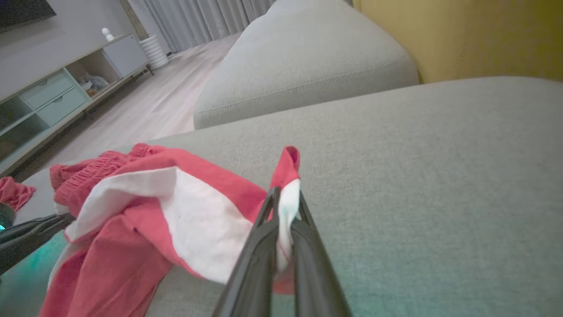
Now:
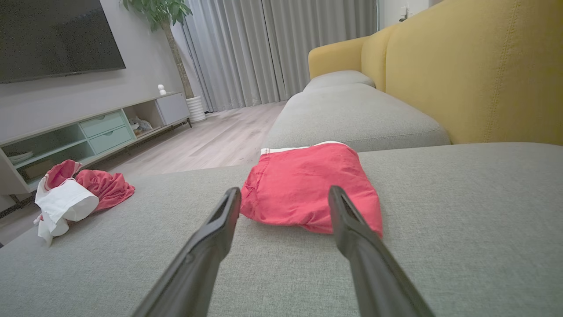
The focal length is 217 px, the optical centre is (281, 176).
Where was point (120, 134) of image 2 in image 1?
[71, 97]
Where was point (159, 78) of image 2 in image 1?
[101, 20]
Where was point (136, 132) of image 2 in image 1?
[90, 92]
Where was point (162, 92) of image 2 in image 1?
[110, 38]
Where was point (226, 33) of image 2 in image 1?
out of view
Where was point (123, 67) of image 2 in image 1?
[52, 13]
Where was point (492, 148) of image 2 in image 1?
[449, 95]
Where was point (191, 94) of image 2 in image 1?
[145, 34]
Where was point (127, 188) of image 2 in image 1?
[22, 193]
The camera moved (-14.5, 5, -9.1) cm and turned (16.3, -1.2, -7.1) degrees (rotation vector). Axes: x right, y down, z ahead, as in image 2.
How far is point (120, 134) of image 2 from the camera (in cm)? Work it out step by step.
In image 1: (71, 97)
Lens distortion: too large to triangulate
Depth ~ 206.0 cm
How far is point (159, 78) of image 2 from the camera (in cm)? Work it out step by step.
In image 1: (101, 20)
Lens distortion: too large to triangulate
Depth ~ 296.7 cm
